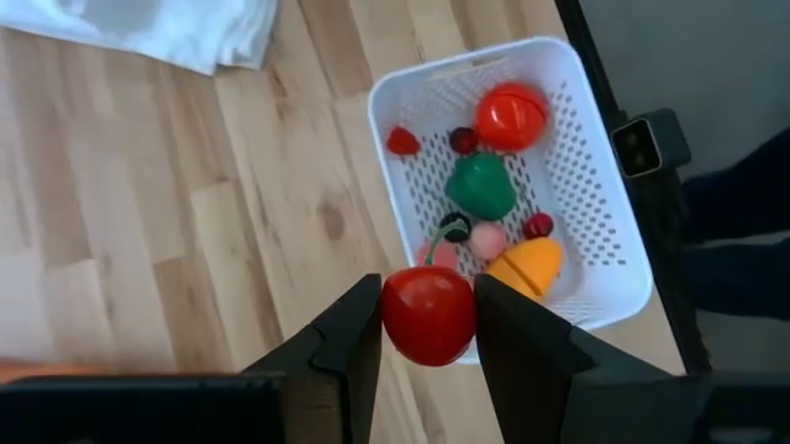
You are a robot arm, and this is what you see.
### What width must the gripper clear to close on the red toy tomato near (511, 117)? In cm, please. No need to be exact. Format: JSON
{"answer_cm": 5}

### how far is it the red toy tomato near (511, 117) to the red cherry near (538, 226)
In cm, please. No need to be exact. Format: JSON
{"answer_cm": 9}

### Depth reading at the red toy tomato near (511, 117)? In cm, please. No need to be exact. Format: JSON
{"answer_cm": 30}

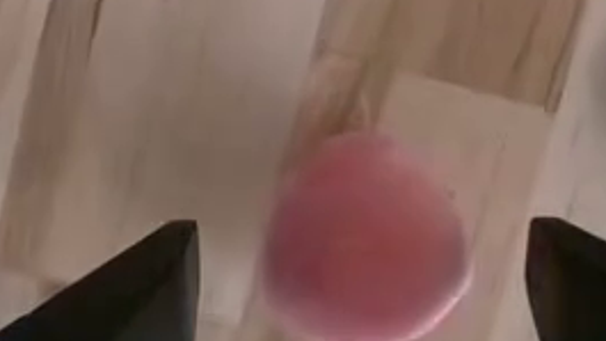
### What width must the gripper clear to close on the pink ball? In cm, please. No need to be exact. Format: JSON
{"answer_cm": 3}

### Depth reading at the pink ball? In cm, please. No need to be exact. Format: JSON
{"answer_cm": 12}

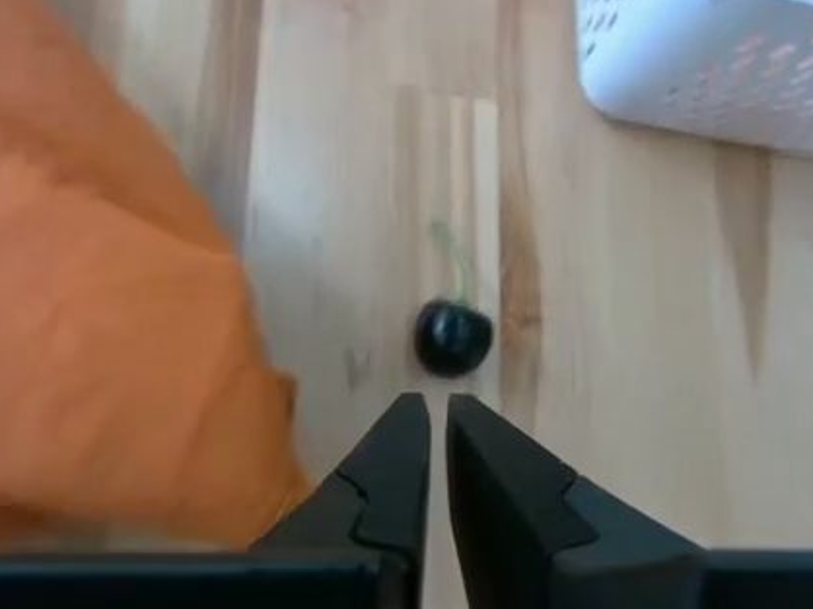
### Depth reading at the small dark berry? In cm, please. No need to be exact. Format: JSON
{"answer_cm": 20}

